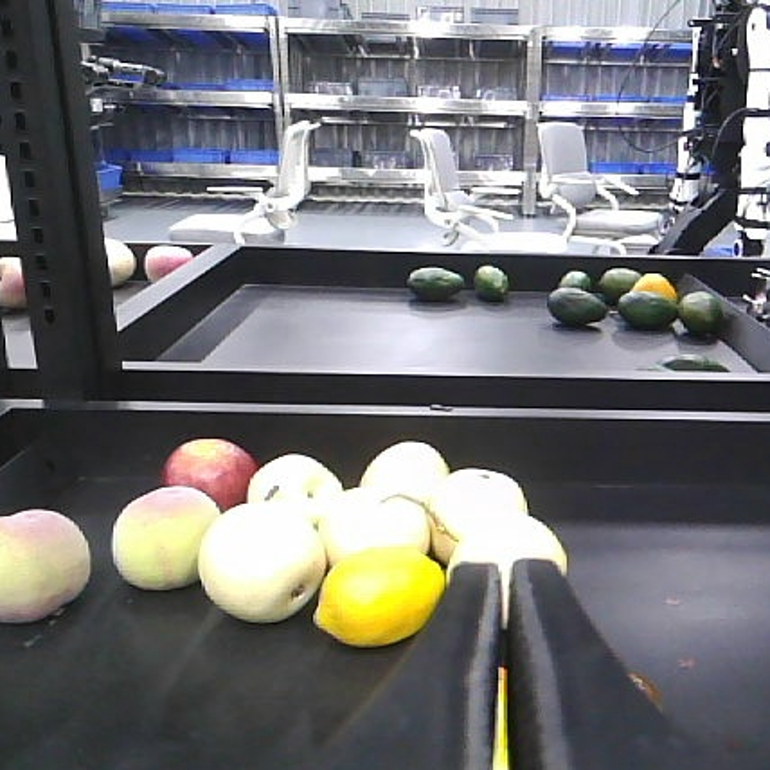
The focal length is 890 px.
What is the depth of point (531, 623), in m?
0.098
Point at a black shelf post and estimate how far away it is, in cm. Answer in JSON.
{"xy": [33, 35], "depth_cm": 75.4}
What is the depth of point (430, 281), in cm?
151.2
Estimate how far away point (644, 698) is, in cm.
8.3
